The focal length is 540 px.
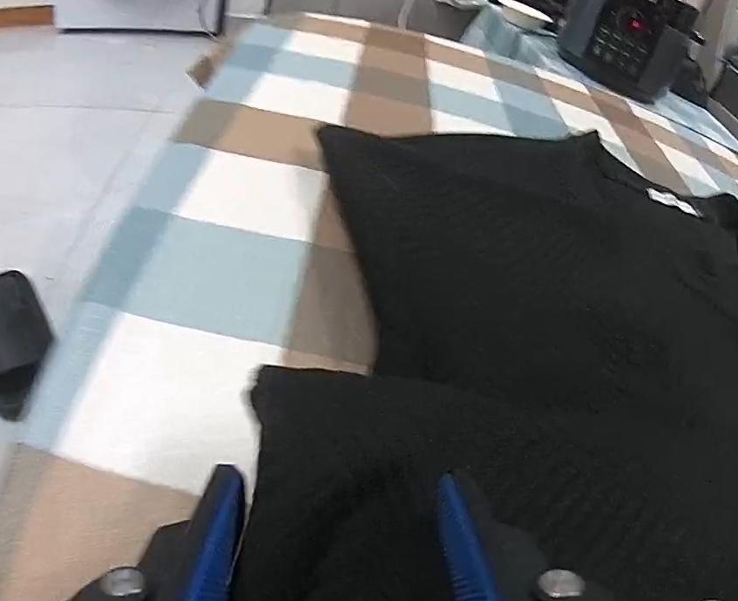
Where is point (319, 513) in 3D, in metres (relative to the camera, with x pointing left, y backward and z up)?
(0.012, -0.124, -0.051)

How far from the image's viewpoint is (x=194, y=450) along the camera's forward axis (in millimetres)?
155

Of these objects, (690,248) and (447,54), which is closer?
(690,248)

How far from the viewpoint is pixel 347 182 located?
9.84 inches

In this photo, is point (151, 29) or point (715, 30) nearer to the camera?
point (151, 29)

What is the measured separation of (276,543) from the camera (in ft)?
0.383

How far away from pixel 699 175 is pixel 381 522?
508 mm

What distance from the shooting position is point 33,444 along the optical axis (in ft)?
0.460

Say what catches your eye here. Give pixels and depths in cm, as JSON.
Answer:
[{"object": "black ribbed knit sweater", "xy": [575, 318], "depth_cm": 20.9}]

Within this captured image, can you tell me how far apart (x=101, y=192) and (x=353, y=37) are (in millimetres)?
719

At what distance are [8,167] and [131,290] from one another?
1.078m

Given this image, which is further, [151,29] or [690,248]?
[151,29]

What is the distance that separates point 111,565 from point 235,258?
133 millimetres

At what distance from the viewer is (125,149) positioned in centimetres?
108.8

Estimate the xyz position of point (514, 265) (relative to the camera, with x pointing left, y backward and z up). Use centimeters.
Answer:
(-6.2, -22.6, 1.5)

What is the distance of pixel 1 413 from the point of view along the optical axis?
0.594 m

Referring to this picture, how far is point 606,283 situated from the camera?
9.22 inches

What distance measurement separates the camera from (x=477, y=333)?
187 millimetres
